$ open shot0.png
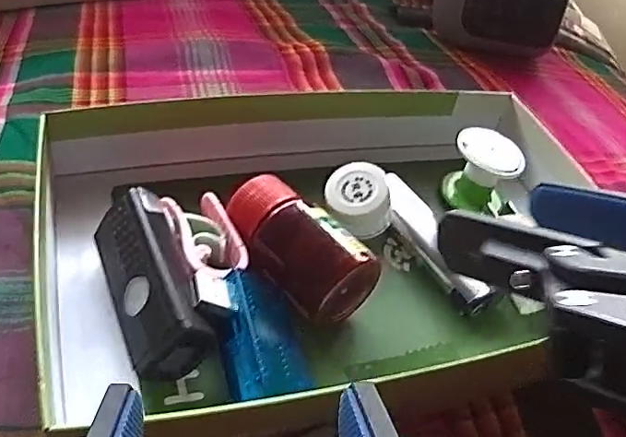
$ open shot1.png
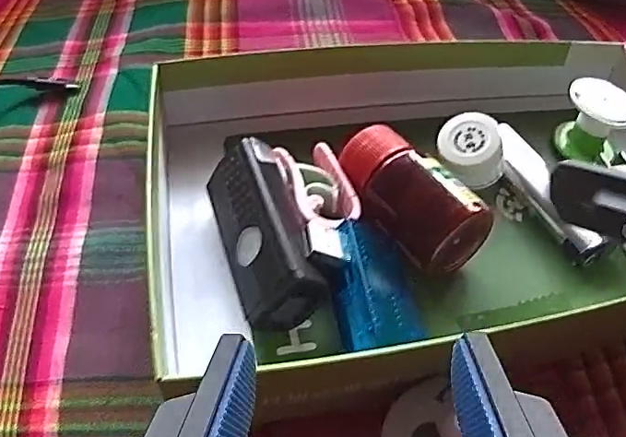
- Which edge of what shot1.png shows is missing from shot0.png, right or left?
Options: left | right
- left
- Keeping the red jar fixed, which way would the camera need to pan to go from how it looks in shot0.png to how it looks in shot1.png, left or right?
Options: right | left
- left
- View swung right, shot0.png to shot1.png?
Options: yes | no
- no
